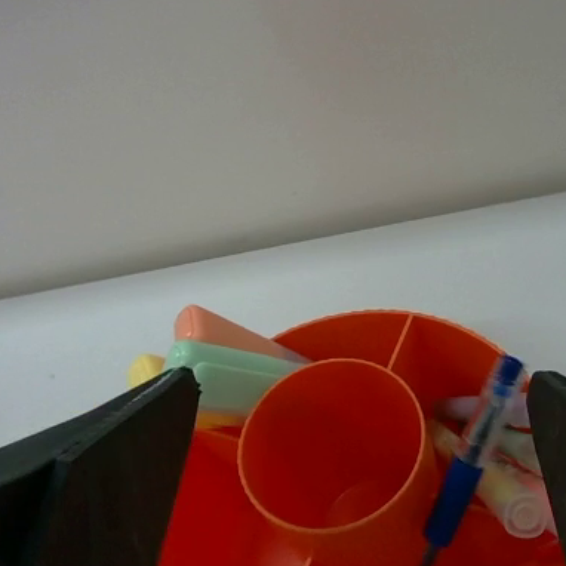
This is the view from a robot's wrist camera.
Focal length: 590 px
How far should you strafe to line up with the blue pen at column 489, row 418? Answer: Right 4.2 cm
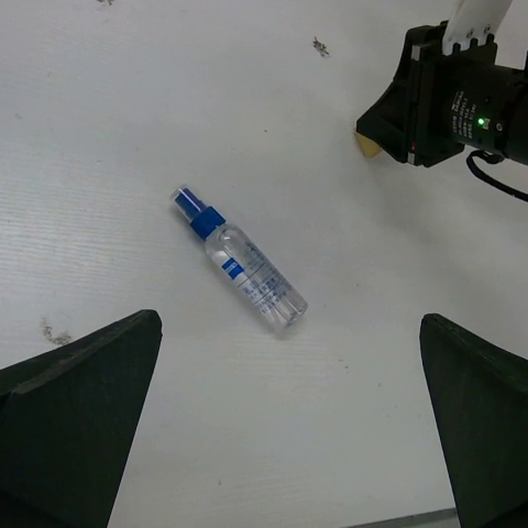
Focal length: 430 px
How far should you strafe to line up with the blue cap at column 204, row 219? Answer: Left 6.7 cm
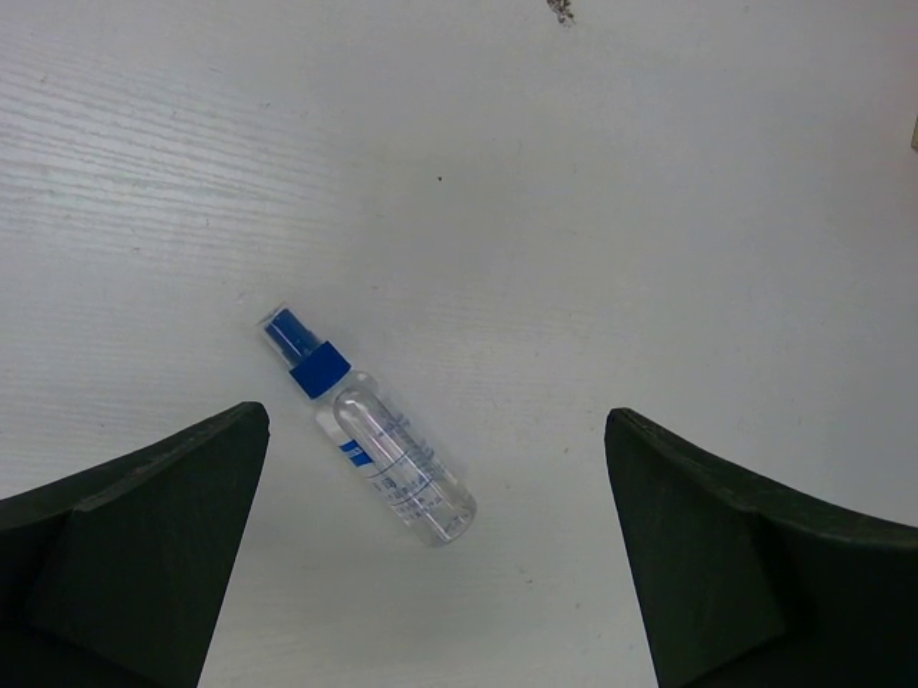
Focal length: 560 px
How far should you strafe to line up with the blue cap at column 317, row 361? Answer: Left 5.3 cm
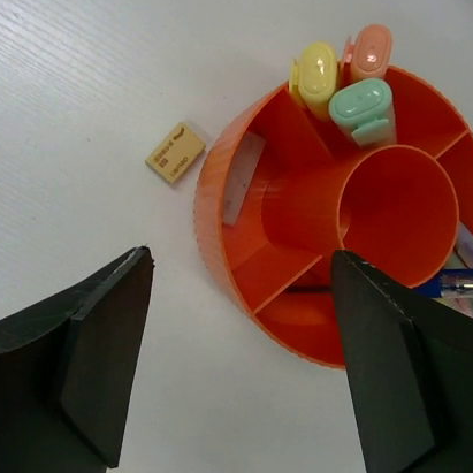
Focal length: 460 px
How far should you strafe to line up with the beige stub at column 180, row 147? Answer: Left 3.7 cm
